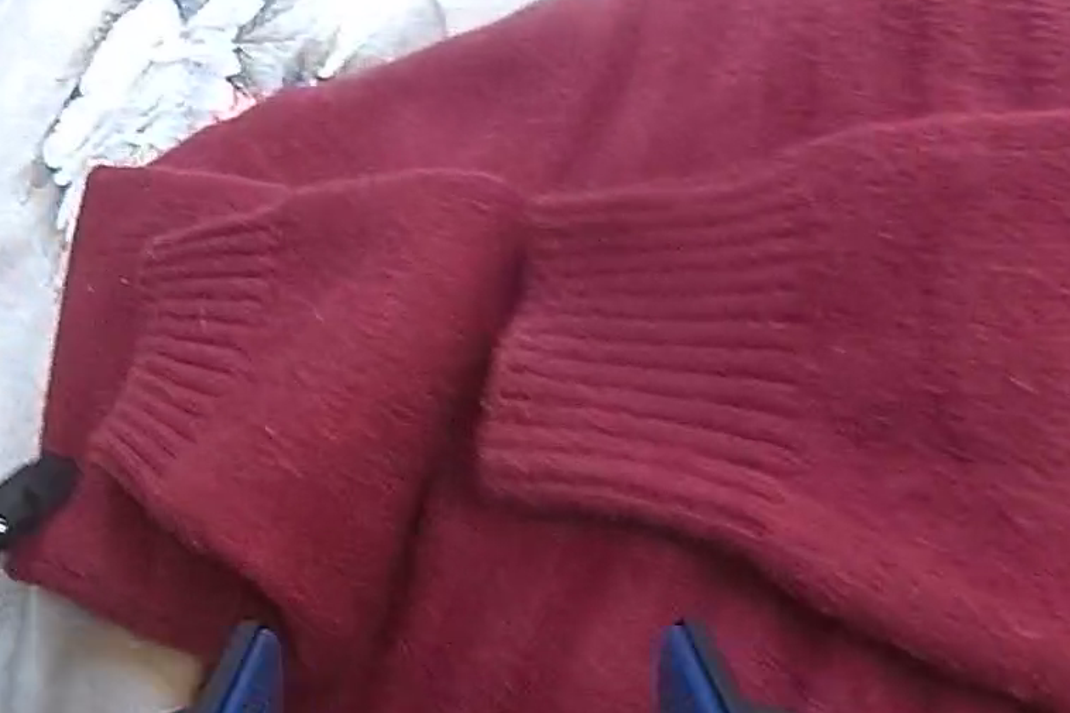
I'm curious how wide the ribbed cuff at (645, 384) is.
around 2.5 inches
what depth is the ribbed cuff at (645, 384) at
around 6.9 inches
What's the depth of the red sweater at (1036, 283) in this frame?
around 5.4 inches
Determine the distance from the red sweater at (1036, 283) to the ribbed cuff at (645, 384).
around 3.2 inches
